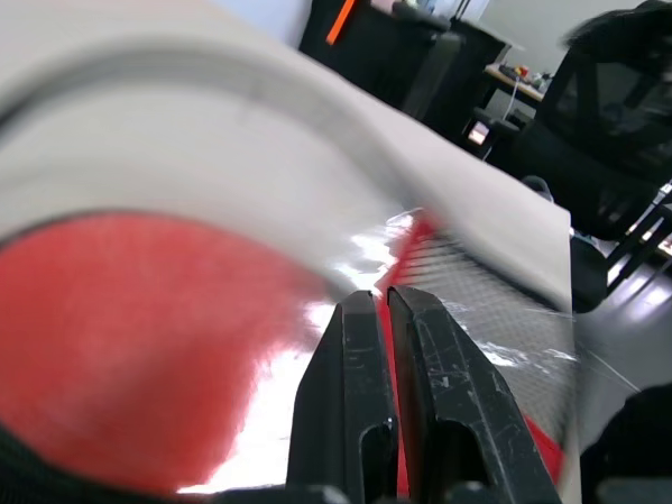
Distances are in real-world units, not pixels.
how far apart the spot at pixel x=371, y=363 and the spot at pixel x=287, y=304
A rough figure will do. Write numbers in words.
Answer: Seven inches
For the log: distance between the spot at pixel x=294, y=307 and the spot at pixel x=123, y=265? A rough figure will do. Write numbers in words.
Answer: Three inches
What's farther from the viewpoint: the spot at pixel x=514, y=413 or the spot at pixel x=123, y=265?
Answer: The spot at pixel x=123, y=265
More than 2 inches between the camera and the spot at pixel x=422, y=302? (Y/N)
Answer: Y
Pick the nearer of the spot at pixel x=371, y=363 and the spot at pixel x=287, y=304.
Answer: The spot at pixel x=371, y=363
At what distance from the camera does the spot at pixel x=294, y=307 appear? A rough figure will do. Write numbers in words.
Answer: Nine inches
Is the spot at pixel x=480, y=388 out past 5 inches from the camera? (Y/N)
Answer: N
